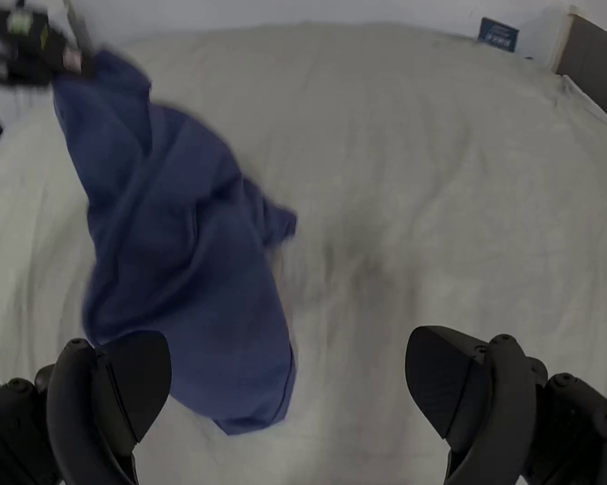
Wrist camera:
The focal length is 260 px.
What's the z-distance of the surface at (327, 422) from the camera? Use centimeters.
Depth: 16.9 centimeters.
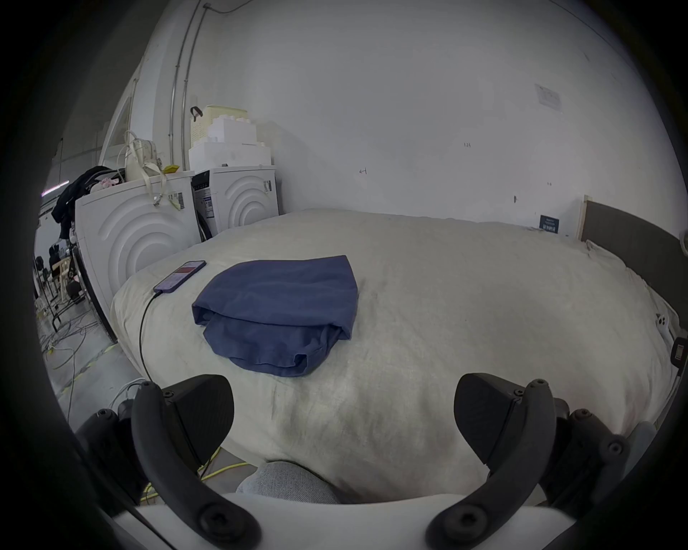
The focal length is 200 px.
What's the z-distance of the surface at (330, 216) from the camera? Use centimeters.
Depth: 101.1 centimeters.
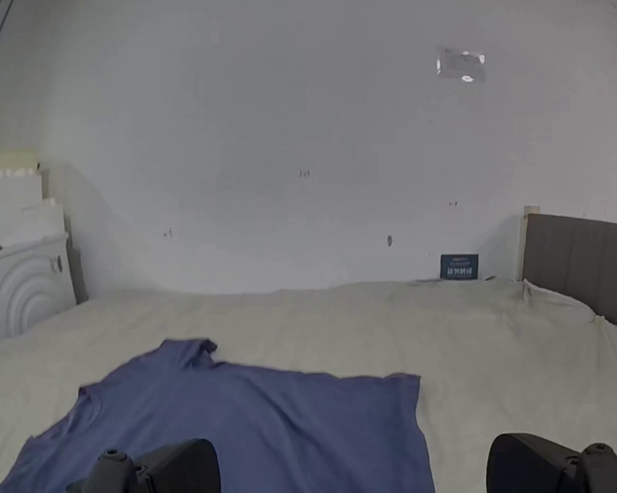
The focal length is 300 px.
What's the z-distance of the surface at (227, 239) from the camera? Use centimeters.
Depth: 128.6 centimeters.
